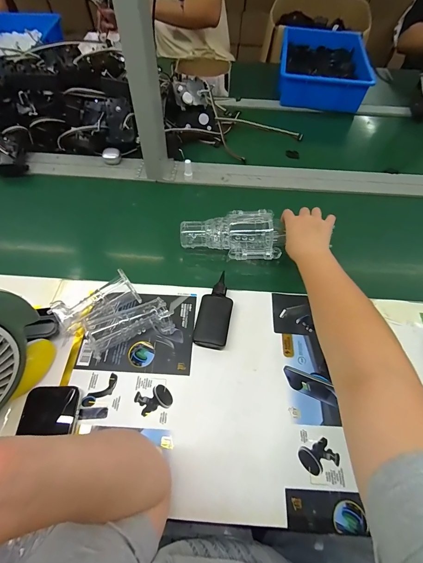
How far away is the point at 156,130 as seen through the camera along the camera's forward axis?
60.6 centimetres

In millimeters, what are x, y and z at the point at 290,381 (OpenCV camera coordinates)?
(125, 158, 448)

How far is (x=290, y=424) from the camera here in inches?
16.26

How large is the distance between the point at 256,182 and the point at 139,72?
13.36 inches

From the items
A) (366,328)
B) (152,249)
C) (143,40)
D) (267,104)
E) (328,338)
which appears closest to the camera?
(366,328)

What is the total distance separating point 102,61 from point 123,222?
15.37 inches

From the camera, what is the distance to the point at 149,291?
20.03 inches

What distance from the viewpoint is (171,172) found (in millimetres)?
721

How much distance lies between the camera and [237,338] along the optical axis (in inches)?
19.03

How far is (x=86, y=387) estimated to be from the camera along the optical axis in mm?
431

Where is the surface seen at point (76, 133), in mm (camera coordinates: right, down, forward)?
(-343, -377, 720)

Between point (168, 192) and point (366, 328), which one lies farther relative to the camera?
point (168, 192)

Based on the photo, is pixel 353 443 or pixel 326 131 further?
pixel 326 131

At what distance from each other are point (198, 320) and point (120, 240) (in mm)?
481

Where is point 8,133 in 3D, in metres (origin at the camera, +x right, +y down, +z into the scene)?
(-0.502, -0.366, 0.699)

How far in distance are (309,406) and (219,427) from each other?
140mm

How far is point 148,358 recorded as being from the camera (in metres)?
0.458

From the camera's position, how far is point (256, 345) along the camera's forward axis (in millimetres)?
475

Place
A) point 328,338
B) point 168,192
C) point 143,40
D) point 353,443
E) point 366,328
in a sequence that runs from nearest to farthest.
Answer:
point 353,443 → point 366,328 → point 328,338 → point 143,40 → point 168,192

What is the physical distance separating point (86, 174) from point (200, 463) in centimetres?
67.9

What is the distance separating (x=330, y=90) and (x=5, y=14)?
1209 mm

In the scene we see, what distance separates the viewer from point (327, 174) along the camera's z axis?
2.324 ft

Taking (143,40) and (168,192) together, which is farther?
(168,192)
